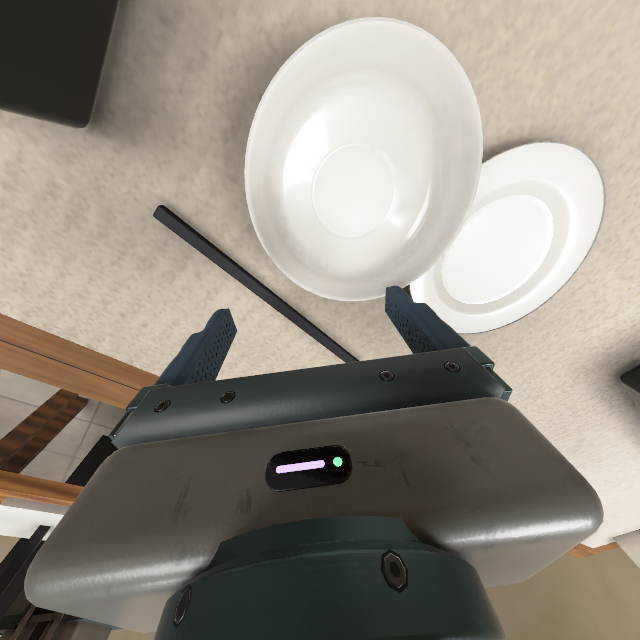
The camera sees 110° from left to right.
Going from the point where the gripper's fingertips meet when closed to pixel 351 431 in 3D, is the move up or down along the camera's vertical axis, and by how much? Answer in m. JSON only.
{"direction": "down", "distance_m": 0.035}

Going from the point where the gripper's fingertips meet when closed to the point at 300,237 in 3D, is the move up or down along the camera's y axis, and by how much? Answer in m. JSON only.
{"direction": "up", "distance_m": 0.064}

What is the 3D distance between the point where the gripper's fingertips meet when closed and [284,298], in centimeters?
8.3

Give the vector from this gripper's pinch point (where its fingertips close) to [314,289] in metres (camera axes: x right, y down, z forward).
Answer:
(0.003, -0.018, 0.024)

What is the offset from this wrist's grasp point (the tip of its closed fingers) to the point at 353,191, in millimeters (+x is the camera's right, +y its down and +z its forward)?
(36, -99, 22)

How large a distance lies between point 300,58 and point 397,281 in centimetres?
15.1

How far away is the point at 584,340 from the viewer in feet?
0.986

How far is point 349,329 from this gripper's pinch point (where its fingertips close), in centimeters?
11.2

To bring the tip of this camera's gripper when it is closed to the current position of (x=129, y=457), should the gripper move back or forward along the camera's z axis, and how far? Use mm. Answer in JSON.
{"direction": "back", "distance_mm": 107}

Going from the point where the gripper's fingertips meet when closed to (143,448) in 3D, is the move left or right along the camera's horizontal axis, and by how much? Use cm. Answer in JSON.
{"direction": "left", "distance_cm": 3.8}

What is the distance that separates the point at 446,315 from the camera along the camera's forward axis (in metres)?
0.251

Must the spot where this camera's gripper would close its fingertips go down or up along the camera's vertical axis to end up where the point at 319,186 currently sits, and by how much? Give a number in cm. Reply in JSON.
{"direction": "up", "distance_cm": 10.1}

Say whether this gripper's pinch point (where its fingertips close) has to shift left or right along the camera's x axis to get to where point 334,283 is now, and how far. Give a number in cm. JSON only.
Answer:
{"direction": "right", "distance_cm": 2.1}

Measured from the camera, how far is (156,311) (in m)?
0.237

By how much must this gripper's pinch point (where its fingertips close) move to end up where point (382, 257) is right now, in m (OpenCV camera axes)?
(0.066, -0.050, 0.044)

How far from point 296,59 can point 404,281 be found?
153 mm

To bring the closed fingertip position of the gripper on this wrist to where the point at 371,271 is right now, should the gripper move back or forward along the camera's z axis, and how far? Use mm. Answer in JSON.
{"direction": "forward", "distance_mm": 45}

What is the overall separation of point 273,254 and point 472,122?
15.2 centimetres

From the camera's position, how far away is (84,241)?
0.198 meters

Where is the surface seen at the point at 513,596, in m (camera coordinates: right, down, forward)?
(2.120, 3.030, 2.458)
